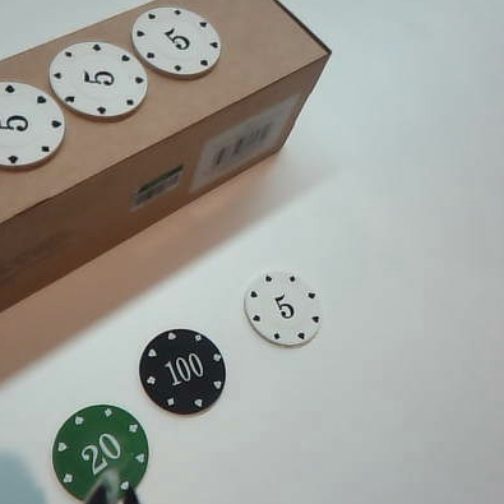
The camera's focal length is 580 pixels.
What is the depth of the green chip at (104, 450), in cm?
23.2
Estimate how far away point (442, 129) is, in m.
0.35
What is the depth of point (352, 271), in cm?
29.6
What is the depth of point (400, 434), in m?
0.26
